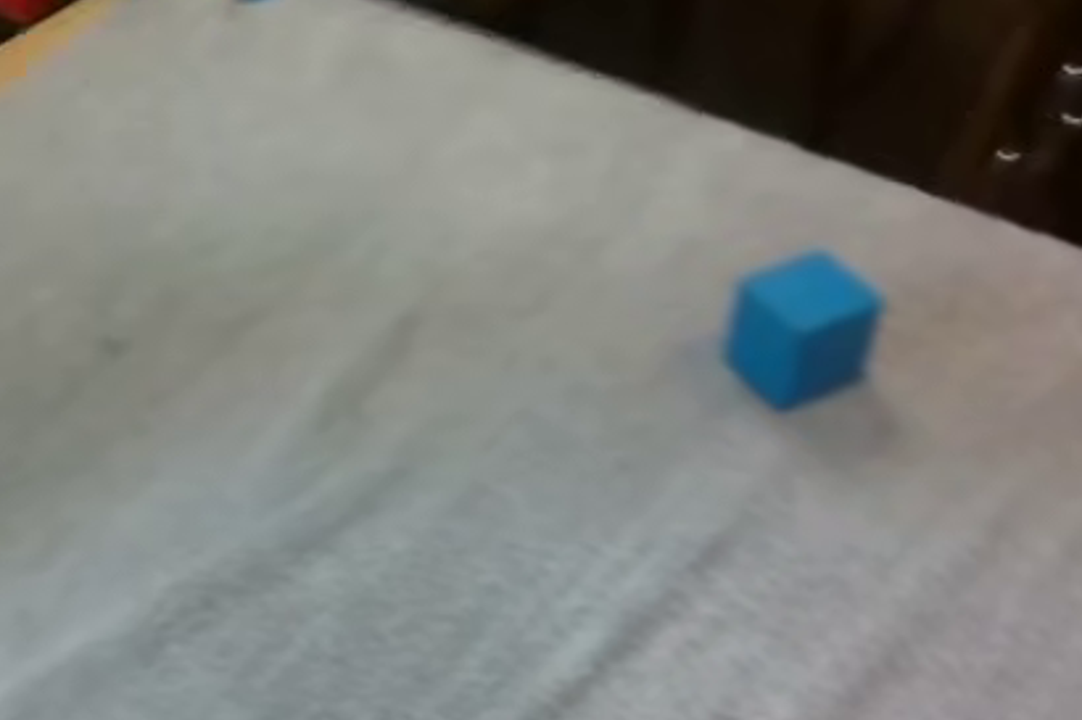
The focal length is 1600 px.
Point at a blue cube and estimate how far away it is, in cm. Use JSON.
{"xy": [806, 315], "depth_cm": 55.0}
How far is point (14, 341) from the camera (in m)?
0.606
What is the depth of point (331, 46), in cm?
71.5
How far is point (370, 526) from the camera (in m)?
0.544
